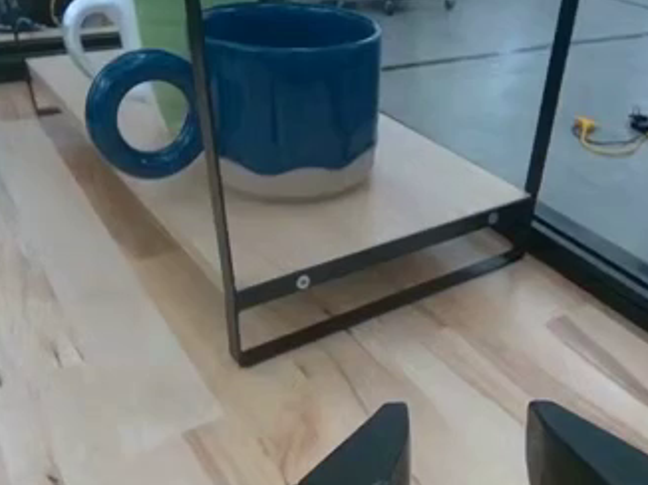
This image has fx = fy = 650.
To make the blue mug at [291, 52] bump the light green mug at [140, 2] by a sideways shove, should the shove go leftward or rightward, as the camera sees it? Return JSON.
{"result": "leftward"}

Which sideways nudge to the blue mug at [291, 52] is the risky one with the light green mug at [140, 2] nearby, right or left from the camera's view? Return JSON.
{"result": "left"}

